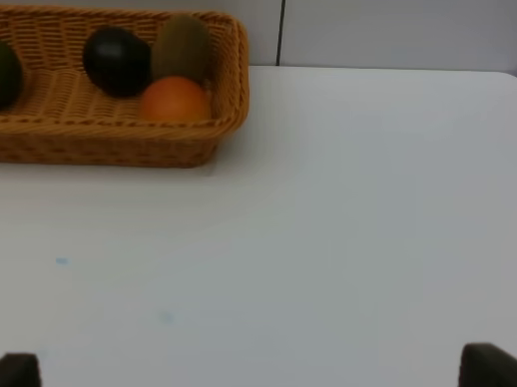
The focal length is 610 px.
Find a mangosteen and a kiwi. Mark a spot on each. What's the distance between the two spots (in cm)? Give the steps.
Mangosteen: pixel (117, 60), depth ≈ 59.9 cm
Kiwi: pixel (180, 46), depth ≈ 60.1 cm
Gap across the image ≈ 6.3 cm
Depth gap = 60.1 - 59.9 = 0.2 cm
Straight-line distance = sqrt(gap across the image^2 + depth gap^2) = sqrt(6.3^2 + 0.2^2) = 6.3 cm
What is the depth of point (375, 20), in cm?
66.9
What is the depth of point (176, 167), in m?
0.57
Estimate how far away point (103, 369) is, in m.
0.42
